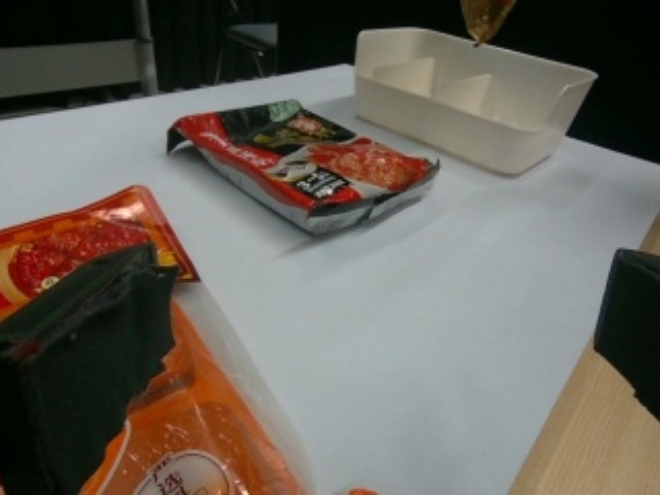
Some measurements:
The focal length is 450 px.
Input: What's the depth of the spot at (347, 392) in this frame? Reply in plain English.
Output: From the lens, the spot at (347, 392) is about 8.3 inches away.
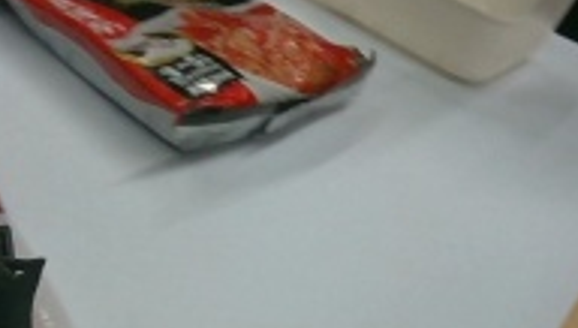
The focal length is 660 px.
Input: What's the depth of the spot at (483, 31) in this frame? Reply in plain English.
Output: From the lens, the spot at (483, 31) is about 16.8 inches away.
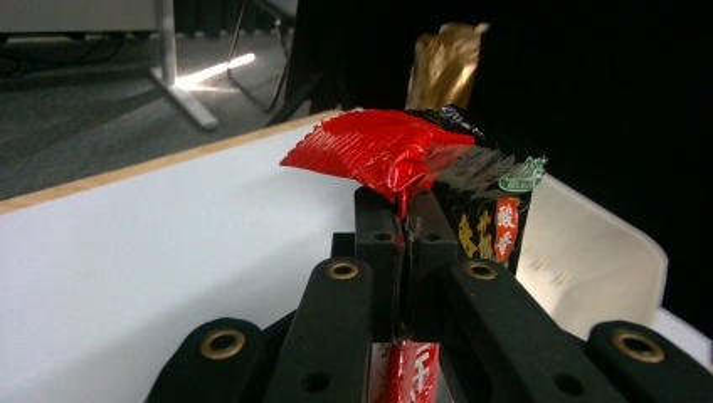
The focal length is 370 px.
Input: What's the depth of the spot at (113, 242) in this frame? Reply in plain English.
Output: From the lens, the spot at (113, 242) is about 11.1 inches away.
